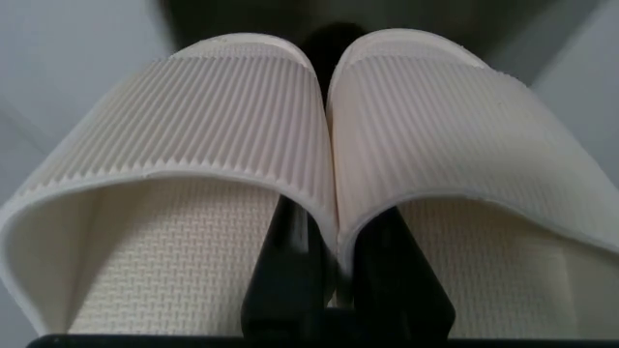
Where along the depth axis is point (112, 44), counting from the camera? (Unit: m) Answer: That's 0.29 m.
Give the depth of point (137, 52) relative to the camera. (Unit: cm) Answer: I'd say 29 cm.
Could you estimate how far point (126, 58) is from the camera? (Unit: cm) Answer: Maybe 30 cm.
